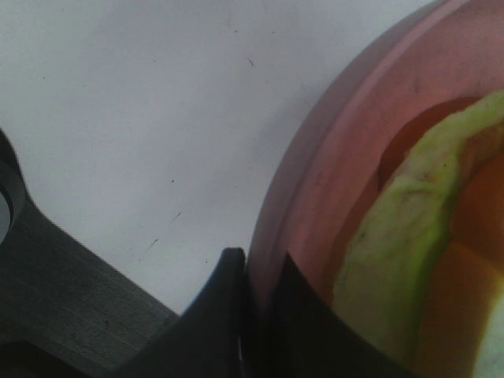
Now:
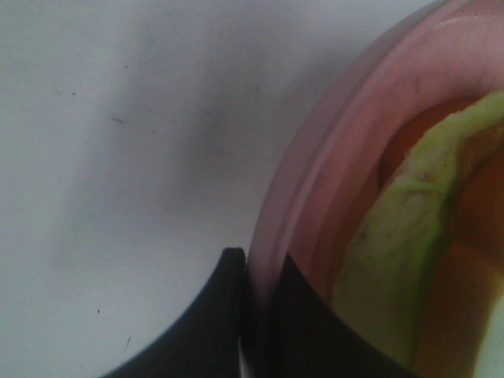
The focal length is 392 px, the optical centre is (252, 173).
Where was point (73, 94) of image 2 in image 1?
[223, 34]
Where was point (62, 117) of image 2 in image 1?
[210, 45]
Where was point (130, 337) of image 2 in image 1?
[177, 218]
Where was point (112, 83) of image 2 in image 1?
[248, 38]
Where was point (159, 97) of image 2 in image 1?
[272, 62]
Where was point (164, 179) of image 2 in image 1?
[249, 117]
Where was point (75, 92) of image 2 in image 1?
[225, 33]
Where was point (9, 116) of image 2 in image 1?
[181, 28]
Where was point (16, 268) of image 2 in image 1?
[134, 128]
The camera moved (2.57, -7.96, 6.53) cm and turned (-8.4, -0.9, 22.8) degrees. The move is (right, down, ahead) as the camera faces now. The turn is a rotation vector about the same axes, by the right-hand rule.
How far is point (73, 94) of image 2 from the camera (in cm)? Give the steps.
In image 1: (223, 34)
Lens distortion: small
With the camera's turn undone = (223, 34) rotated by (8.4, 0.9, -22.8) degrees = (161, -10)
Parallax in y = -10 - 94 = -104 px
Pixels from centre = -10 - 173 = -183 px
Depth = (focal length * move down - pixels from centre * move ahead) / parallax = (392 * (-7.96) - (-183) * 6.53) / (-104) = (-3120.32 - (-1194.99)) / (-104) = -1925.33 / (-104) = 18.5 cm
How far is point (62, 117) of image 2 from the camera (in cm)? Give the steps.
In image 1: (210, 45)
Lens distortion: small
With the camera's turn undone = (210, 45) rotated by (8.4, 0.9, -22.8) degrees = (153, 7)
Parallax in y = 7 - 117 = -110 px
Pixels from centre = 7 - 173 = -166 px
Depth = (focal length * move down - pixels from centre * move ahead) / parallax = (392 * (-7.96) - (-166) * 6.53) / (-110) = (-3120.32 - (-1083.98)) / (-110) = -2036.34 / (-110) = 18.5 cm
